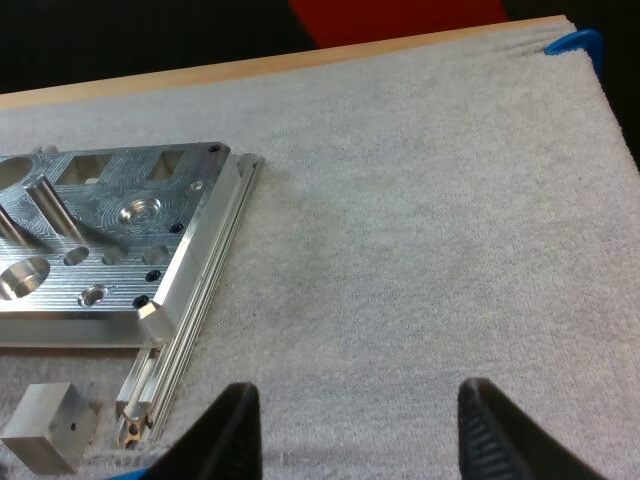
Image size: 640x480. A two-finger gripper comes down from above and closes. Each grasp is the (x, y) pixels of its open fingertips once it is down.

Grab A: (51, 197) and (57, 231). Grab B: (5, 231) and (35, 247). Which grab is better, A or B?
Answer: A

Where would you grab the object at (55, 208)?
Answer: [[12, 231], [96, 197]]

